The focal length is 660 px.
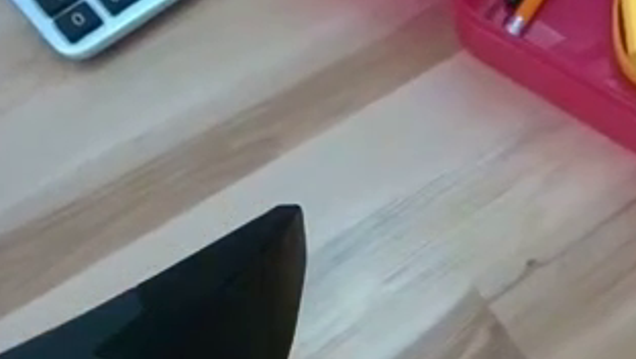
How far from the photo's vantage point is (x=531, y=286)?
0.251 metres

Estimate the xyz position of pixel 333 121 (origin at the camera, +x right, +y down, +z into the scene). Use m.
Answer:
(0.007, -0.026, 0.290)

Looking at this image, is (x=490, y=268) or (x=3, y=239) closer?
(x=490, y=268)

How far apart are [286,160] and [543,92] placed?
0.372 ft

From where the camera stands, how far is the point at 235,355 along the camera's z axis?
82 mm

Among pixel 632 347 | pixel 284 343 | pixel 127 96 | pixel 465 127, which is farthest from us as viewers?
pixel 127 96

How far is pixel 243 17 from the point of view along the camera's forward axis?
0.316m

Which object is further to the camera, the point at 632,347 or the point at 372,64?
the point at 372,64

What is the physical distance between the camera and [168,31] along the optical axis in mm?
319

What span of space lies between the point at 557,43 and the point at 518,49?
3.8 cm

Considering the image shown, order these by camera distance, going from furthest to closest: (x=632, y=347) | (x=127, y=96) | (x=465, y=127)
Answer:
(x=127, y=96)
(x=465, y=127)
(x=632, y=347)

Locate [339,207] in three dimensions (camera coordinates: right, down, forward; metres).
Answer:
(0.010, 0.011, 0.276)

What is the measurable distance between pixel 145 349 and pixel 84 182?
0.247 m

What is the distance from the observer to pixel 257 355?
0.090m

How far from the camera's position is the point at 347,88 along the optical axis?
0.294 metres

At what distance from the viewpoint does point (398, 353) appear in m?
0.252

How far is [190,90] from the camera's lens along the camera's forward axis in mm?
306

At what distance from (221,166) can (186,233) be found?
0.031 m

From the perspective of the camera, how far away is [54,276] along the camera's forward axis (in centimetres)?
28.5

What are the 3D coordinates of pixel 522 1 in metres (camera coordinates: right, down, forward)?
(0.092, -0.080, 0.281)

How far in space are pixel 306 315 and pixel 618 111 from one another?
144mm

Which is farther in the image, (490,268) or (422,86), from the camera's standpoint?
(422,86)

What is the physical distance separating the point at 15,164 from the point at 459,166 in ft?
0.626
